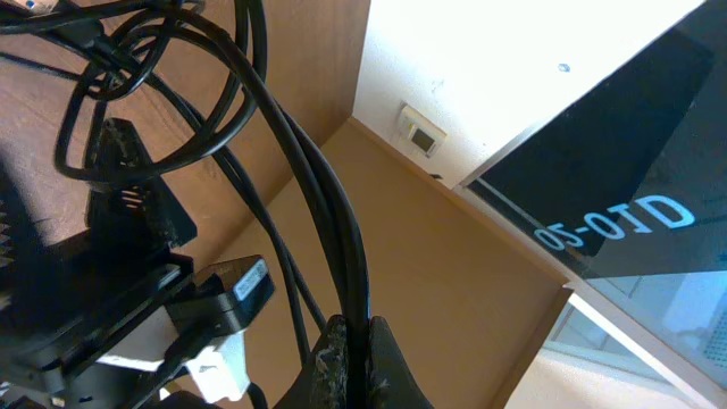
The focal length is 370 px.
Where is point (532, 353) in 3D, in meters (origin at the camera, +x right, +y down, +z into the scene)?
(0.438, 0.388, 0.957)

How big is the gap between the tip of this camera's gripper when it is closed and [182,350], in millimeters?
122

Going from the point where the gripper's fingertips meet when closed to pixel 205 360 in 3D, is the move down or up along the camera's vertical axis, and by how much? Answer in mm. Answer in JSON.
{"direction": "down", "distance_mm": 41}

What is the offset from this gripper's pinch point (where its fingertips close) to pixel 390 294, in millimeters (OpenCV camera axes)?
(69, 202, 877)

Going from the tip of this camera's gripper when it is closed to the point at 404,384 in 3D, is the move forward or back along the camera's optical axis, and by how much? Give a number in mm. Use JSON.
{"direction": "back", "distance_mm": 33}

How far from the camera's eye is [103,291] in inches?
7.22

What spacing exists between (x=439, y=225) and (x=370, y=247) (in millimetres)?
202

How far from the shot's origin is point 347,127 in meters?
1.082

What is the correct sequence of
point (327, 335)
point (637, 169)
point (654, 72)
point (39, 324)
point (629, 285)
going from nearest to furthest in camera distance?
point (327, 335)
point (39, 324)
point (654, 72)
point (637, 169)
point (629, 285)

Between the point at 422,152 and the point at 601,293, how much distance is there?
2.214 ft

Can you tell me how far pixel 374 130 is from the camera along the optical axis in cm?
107.6

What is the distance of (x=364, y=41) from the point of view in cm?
77.0

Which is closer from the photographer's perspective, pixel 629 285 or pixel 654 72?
pixel 654 72

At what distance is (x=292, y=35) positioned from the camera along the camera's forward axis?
52.8 centimetres

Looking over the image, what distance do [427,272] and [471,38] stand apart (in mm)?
606

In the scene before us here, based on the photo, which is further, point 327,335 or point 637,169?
point 637,169

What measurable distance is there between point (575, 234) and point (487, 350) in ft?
1.222

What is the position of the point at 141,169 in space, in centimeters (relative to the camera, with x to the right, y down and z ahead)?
(-12.1, -1.9, 20.0)

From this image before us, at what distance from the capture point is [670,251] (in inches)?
30.09

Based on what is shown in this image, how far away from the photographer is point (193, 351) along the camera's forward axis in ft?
0.574

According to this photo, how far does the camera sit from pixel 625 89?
0.547 meters

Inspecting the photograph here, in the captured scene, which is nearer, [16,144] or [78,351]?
[78,351]

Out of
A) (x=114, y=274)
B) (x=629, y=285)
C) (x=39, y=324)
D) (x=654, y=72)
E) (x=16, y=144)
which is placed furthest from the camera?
(x=629, y=285)

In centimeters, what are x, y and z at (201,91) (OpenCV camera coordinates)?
(-19.8, -13.8, 44.7)

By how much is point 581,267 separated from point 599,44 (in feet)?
2.477

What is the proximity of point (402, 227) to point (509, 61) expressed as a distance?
1.779 ft

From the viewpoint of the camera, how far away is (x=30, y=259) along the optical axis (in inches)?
5.95
